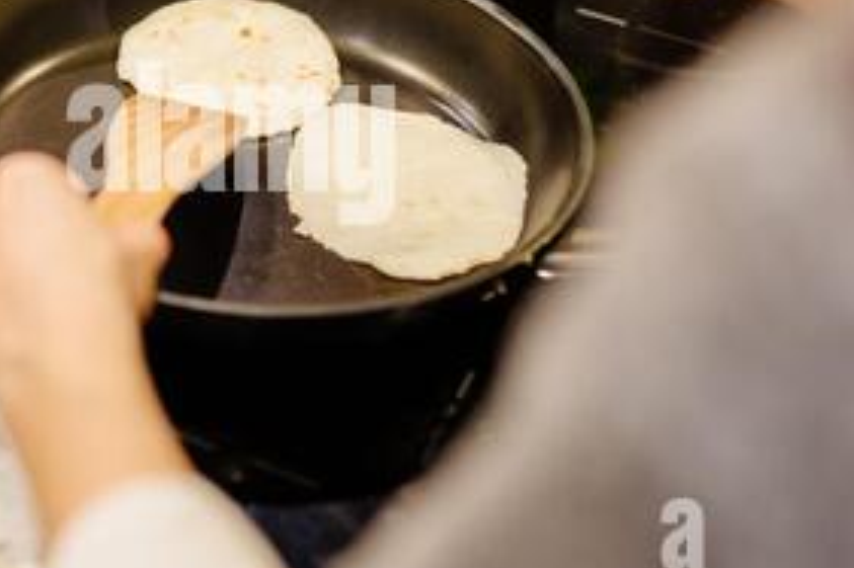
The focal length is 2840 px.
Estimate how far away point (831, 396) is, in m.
0.90
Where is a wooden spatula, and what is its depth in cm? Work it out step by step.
Location: (159, 156)
Edge pixels: (95, 205), (223, 113)
Apparent size = √((223 − 95)² + (205 − 113)²) = 158 px
True size ≈ 7.2 cm
Depth = focal length × true size / apparent size = 2840 × 7.2 / 158 = 129.4 cm
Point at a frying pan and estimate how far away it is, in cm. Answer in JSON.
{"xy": [235, 253], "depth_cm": 127.8}
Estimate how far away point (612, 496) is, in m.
0.93
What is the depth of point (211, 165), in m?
1.31
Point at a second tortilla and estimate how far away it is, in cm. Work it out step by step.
Location: (405, 192)
Edge pixels: (290, 162), (524, 220)
Apparent size = √((524 − 290)² + (220 − 162)²) = 241 px
True size ≈ 11.2 cm
Depth = focal length × true size / apparent size = 2840 × 11.2 / 241 = 132.0 cm
